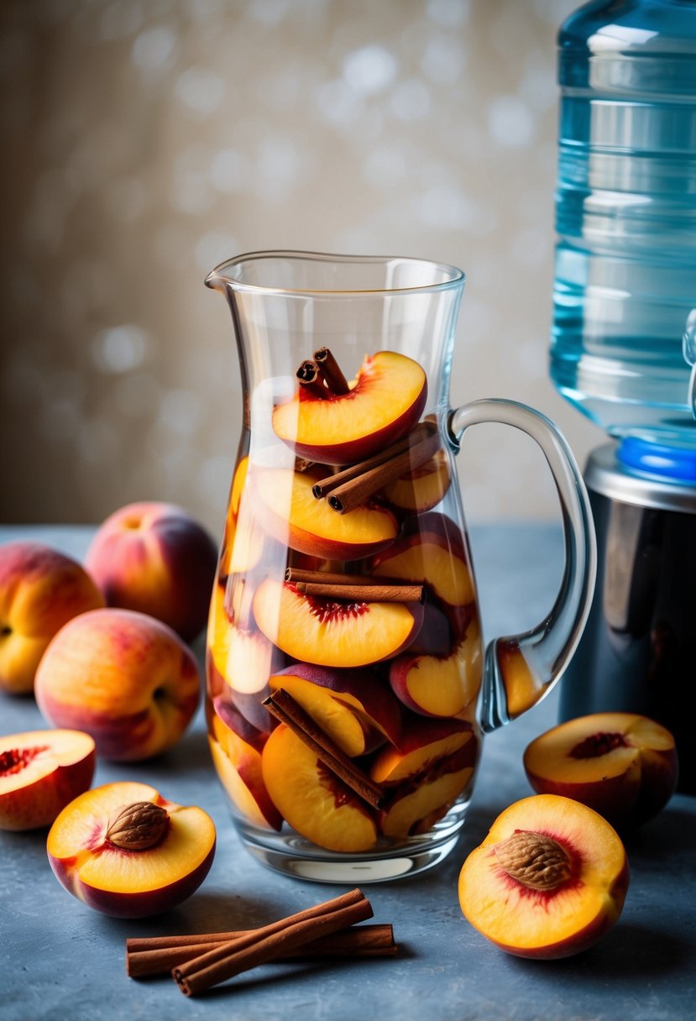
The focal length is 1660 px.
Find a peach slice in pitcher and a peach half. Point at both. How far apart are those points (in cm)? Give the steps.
Peach slice in pitcher: pixel (332, 625), depth ≈ 67.4 cm
Peach half: pixel (546, 878), depth ≈ 65.6 cm
Gap in the image plane ≈ 13.0 cm
Depth gap = 67.4 - 65.6 = 1.8 cm
Straight-line distance = sqrt(gap in the image plane^2 + depth gap^2) = sqrt(13.0^2 + 1.8^2) = 13.1 cm
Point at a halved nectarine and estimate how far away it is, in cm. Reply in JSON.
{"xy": [131, 850], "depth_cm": 69.1}
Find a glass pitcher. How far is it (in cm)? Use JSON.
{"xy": [363, 573], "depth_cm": 68.2}
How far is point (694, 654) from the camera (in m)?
0.80
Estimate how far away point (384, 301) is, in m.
0.69
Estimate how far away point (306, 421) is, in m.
0.68
